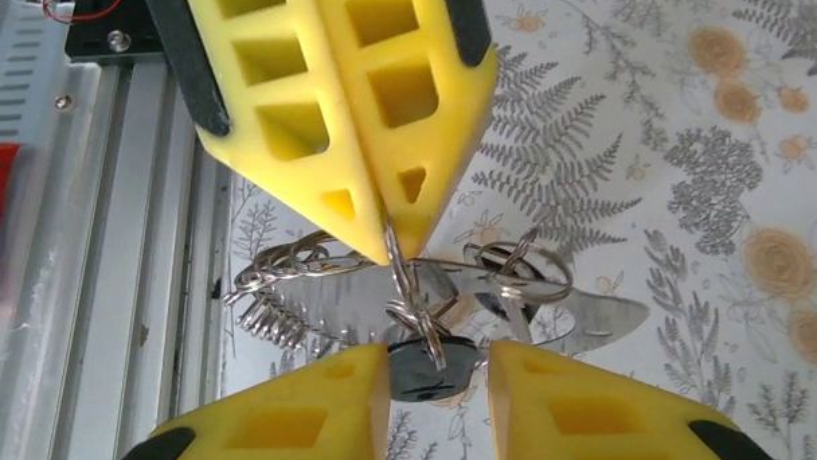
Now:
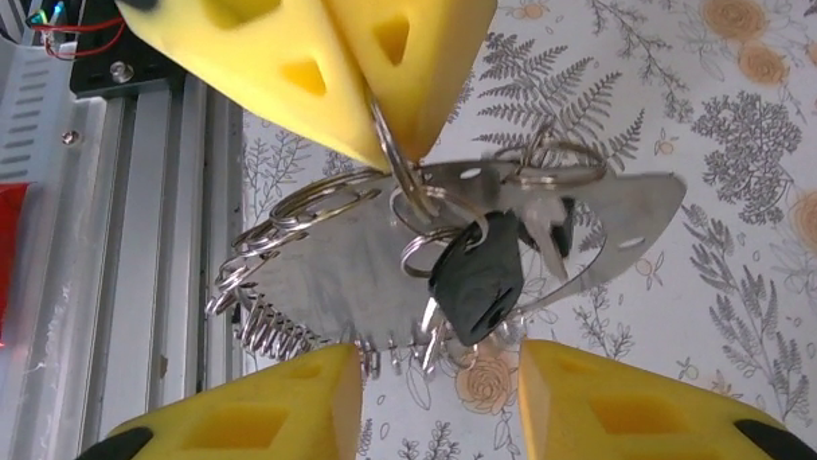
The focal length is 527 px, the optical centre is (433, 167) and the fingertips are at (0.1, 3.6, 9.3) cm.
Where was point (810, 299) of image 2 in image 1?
[748, 328]
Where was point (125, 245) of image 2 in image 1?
[112, 214]
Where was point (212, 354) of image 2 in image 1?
[191, 326]
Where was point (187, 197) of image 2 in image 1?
[177, 173]
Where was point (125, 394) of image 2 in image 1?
[106, 358]
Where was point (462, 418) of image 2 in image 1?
[422, 409]
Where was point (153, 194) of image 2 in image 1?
[144, 166]
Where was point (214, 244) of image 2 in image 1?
[200, 220]
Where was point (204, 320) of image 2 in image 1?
[185, 294]
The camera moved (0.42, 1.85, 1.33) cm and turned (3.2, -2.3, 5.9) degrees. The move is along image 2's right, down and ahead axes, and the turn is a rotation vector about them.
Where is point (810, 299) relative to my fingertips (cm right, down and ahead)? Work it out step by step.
Match in image 1: (748, 328)
Lens distortion: small
Without the rotation = (748, 328) rotated by (-3.2, 2.3, -5.9) degrees = (801, 329)
Disparity in y = 329 - 299 = 30 px
Pixels from centre = 329 - 167 = 162 px
Depth = (focal length * move down - pixels from centre * move ahead) / disparity = (527 * 1.85 - 162 * 1.33) / 30 = (974.95 - 215.46) / 30 = 759.49 / 30 = 25.3 cm
Right of the camera ~ 18.4 cm
Down from the camera ~ 6.4 cm
Offset = (right, down, depth) - fingertips = (18.4, 6.4, 25.3) - (0.1, 3.6, 9.3) = (18.3, 2.8, 16.0) cm
Between the fingers? no
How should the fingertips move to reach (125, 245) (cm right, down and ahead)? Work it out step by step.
Match in image 1: (112, 214)
Lens distortion: small
Without the rotation = (112, 214) rotated by (-3.2, 2.3, -5.9) degrees = (146, 274)
Disparity in y = 274 - 245 = 29 px
Pixels from centre = 274 - 167 = 107 px
Depth = (focal length * move down - pixels from centre * move ahead) / disparity = (527 * 1.85 - 107 * 1.33) / 29 = (974.95 - 142.31) / 29 = 832.64 / 29 = 28.7 cm
Right of the camera ~ -17.0 cm
Down from the camera ~ 4.3 cm
Offset = (right, down, depth) - fingertips = (-17.0, 4.3, 28.7) - (0.1, 3.6, 9.3) = (-17.1, 0.7, 19.4) cm
Between the fingers? no
